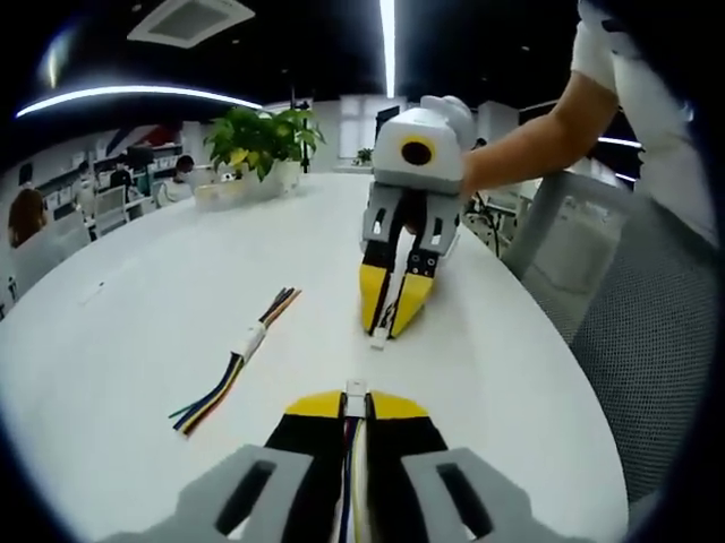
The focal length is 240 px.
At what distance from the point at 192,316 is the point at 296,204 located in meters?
0.470

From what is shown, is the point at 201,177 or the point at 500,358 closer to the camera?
the point at 500,358

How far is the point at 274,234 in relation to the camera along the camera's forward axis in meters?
0.363

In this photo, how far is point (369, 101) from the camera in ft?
13.862

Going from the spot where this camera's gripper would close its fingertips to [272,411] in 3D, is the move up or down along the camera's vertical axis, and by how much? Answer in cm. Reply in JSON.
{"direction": "down", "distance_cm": 1.9}

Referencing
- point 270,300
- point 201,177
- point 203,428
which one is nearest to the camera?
point 203,428

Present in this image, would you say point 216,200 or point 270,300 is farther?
point 216,200

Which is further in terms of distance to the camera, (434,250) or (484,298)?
(484,298)

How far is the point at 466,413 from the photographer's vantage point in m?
0.109

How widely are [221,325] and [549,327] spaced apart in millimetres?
295

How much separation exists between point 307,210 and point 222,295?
352 mm

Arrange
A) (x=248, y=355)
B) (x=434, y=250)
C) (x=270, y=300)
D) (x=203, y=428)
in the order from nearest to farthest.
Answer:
(x=203, y=428) → (x=248, y=355) → (x=434, y=250) → (x=270, y=300)

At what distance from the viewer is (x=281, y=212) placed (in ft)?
1.653

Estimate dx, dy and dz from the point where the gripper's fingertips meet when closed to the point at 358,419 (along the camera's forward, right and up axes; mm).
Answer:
(-17, 2, -20)

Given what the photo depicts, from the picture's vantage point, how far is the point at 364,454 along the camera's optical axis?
0.094 meters

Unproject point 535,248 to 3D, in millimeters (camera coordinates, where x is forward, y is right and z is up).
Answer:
(269, 247, 47)

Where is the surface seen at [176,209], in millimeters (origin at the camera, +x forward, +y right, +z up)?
(682, -696, 272)

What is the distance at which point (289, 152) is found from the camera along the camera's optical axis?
2.031 ft

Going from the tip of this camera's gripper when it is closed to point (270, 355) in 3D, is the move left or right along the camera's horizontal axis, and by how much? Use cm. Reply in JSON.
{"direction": "left", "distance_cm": 5.7}

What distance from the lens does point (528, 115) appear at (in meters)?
3.229

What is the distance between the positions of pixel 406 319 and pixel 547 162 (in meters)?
0.299

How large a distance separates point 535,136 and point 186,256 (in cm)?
52.6

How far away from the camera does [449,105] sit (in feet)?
0.481

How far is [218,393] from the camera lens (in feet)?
0.366

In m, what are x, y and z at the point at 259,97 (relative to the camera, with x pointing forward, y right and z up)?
(3.995, -2.325, 4.293)

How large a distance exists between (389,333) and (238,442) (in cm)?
12.1

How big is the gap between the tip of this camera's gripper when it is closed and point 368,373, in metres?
0.017
